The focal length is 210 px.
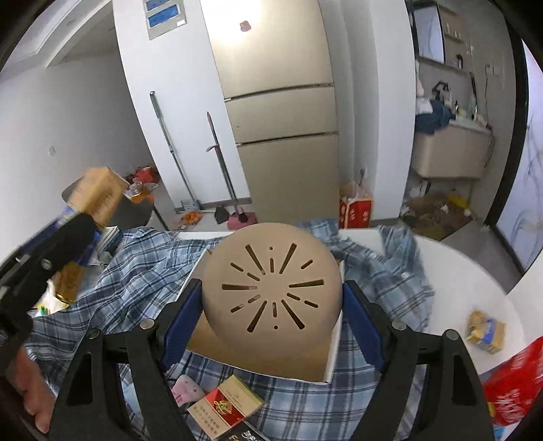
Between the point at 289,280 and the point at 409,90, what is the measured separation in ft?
4.075

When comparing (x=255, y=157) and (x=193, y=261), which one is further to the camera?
(x=255, y=157)

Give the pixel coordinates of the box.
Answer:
[258, 356]

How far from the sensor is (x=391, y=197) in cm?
124.0

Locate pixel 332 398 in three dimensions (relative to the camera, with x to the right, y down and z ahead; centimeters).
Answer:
(7.8, 21.8, 18.8)

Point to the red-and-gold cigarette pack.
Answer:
(226, 409)

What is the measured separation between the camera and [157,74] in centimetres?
109.9

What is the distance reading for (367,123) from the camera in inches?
43.61

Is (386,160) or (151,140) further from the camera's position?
(151,140)

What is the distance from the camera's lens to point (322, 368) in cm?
22.2

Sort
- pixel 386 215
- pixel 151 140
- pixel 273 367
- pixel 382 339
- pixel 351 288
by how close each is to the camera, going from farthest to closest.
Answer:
pixel 151 140 > pixel 386 215 > pixel 273 367 > pixel 351 288 > pixel 382 339

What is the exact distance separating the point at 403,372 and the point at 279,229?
9.8 cm

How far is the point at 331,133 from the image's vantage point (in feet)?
3.068

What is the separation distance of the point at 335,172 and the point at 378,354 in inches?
43.94

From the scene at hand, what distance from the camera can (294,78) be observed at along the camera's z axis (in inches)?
30.24

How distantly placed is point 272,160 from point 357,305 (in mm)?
1047

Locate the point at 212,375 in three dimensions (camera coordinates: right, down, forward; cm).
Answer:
(-8.4, 21.3, 23.4)

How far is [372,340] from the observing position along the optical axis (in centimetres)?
6.9

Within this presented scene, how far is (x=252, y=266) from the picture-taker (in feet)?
0.372
